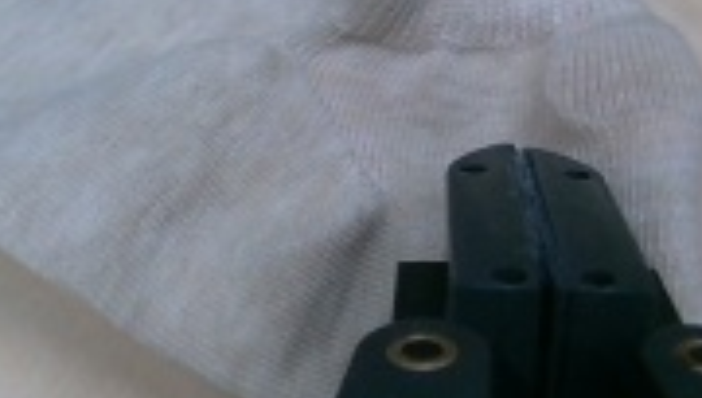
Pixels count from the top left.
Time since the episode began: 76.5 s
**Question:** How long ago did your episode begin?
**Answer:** The episode began 76.5 seconds ago.

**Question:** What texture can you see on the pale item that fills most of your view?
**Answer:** Fine knit with ribbed areas

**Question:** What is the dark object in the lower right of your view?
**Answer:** Your gripper's closed jaws

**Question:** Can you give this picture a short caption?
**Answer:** Dark gripper over pale knitted fabric

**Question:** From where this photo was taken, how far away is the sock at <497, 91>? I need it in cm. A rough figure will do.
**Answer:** 11cm

